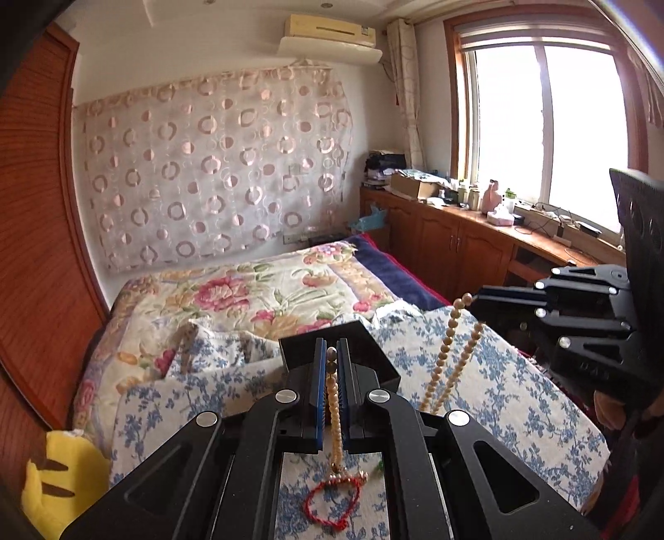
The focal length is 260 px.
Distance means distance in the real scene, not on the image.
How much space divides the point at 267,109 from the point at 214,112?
0.41 metres

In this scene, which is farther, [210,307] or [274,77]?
[274,77]

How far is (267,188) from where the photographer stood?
191.4 centimetres

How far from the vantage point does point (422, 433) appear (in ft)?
0.22

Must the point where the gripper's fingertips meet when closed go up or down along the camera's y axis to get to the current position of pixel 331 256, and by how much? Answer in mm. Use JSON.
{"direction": "up", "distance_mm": 177}

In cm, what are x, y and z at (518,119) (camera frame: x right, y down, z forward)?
(129.7, -113.2, 113.3)

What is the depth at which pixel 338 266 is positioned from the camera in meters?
1.32

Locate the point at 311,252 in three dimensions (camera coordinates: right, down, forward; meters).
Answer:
(-0.118, -0.170, 1.452)

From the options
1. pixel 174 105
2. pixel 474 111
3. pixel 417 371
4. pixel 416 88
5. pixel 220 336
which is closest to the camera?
pixel 417 371

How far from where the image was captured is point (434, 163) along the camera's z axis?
73.31 inches

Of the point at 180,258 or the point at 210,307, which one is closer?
the point at 210,307

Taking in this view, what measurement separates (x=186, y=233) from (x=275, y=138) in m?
1.02

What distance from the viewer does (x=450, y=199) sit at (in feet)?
5.45

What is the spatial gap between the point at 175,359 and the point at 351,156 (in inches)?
81.06

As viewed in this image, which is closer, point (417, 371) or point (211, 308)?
point (417, 371)

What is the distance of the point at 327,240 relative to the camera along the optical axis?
2.19 meters

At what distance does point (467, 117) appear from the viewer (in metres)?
1.49

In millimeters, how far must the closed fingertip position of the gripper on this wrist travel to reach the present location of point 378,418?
60

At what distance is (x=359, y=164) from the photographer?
7.004 feet

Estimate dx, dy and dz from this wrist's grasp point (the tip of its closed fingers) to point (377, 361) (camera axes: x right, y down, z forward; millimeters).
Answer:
(64, 75, 210)

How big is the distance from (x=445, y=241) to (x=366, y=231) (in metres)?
0.62

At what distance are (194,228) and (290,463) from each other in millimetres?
1961

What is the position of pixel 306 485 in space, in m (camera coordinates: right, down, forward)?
(-0.027, 0.224, 0.216)

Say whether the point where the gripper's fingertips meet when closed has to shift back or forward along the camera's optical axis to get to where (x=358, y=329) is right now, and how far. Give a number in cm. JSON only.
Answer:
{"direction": "forward", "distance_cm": 25.3}

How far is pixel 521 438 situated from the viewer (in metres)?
0.23

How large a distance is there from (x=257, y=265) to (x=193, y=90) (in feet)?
4.84

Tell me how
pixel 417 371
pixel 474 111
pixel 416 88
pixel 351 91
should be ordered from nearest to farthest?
pixel 417 371
pixel 474 111
pixel 416 88
pixel 351 91
